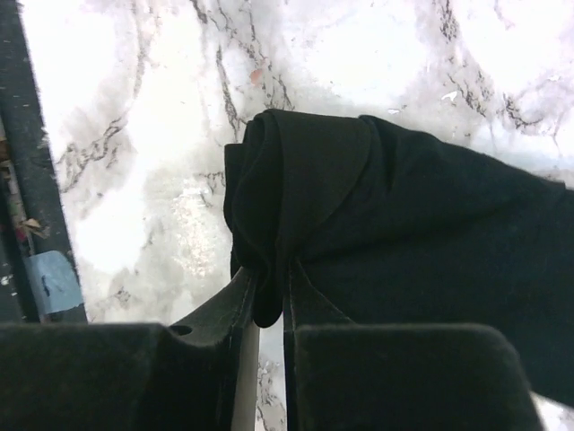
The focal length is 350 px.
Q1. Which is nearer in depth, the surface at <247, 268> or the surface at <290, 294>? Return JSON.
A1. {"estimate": "surface at <290, 294>"}

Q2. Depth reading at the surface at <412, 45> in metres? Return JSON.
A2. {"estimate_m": 0.145}

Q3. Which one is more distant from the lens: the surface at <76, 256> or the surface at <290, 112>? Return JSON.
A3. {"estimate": "surface at <76, 256>"}

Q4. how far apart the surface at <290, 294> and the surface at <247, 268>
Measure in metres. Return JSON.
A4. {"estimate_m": 0.031}

